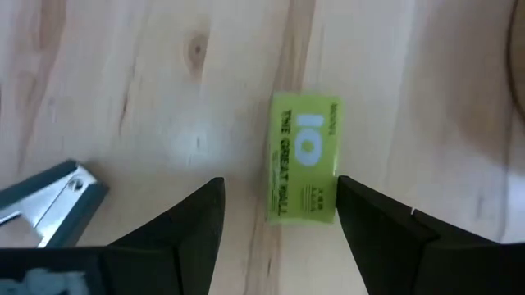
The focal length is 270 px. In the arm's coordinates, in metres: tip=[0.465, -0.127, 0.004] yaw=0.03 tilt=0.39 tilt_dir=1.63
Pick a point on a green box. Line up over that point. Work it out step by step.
Green box: pixel (305, 115)
Spot straight below the gripper: (286, 191)
Error right in the picture ≈ 0.007 m
Error up in the picture ≈ 0.030 m
Picture right, in the arm's axes = (cos(yaw), sin(yaw)) = (cos(0.03), sin(0.03)) = (1.000, 0.030)
Picture up, in the arm's axes = (-sin(yaw), cos(yaw)) = (-0.030, 1.000)
Move = error right × picture right + error up × picture up = 0.007 × (1.000, 0.030) + 0.030 × (-0.030, 1.000) = (0.006, 0.030) m
New position = tip + move = (0.465, -0.127) + (0.006, 0.030) = (0.471, -0.097) m
Distance to move = √(0.006² + 0.030²) = 0.031 m
Already lined up (within 0.02 m)? 0.031 ≥ 0.02, so no
